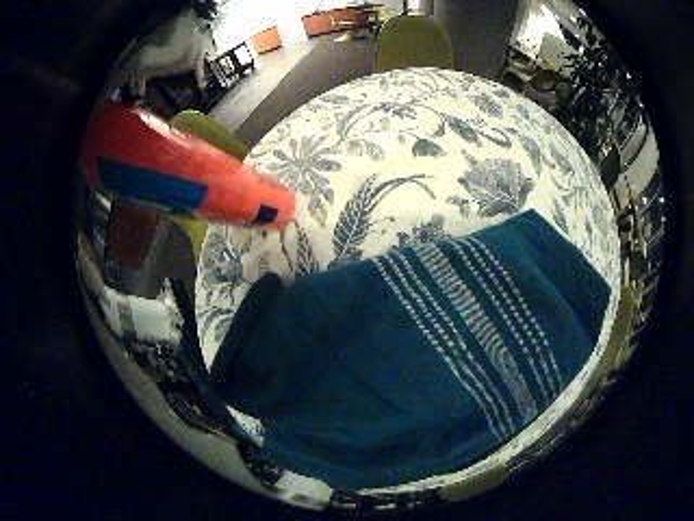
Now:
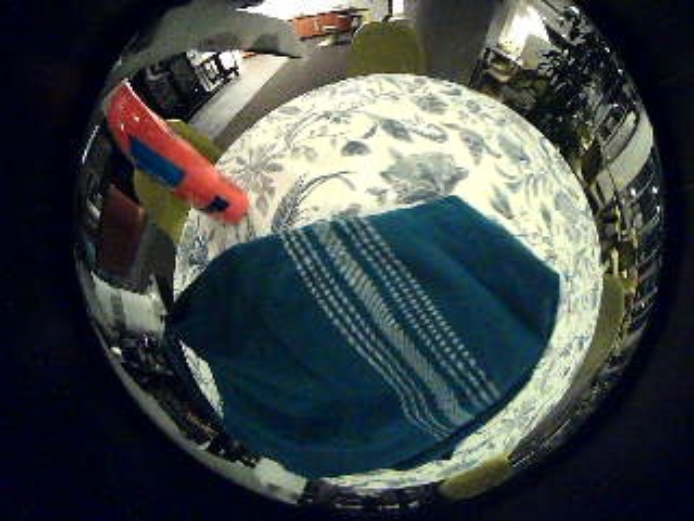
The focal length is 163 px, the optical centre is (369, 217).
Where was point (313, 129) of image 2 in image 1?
[372, 121]
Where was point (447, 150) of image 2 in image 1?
[515, 158]
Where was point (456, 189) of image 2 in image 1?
[529, 202]
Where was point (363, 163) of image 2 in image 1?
[437, 167]
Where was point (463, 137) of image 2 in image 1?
[523, 144]
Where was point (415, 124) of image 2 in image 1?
[480, 126]
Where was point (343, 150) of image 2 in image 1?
[414, 150]
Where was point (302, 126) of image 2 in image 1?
[357, 118]
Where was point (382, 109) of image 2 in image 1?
[444, 106]
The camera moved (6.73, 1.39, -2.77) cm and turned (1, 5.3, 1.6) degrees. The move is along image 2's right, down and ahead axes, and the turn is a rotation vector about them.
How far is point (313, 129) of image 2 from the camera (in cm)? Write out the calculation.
Same point in image 1: (372, 121)
Lens distortion: too large to triangulate
Depth ≈ 22.4 cm
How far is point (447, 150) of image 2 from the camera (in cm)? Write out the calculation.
Same point in image 1: (515, 158)
Lens distortion: too large to triangulate
Depth ≈ 21.7 cm
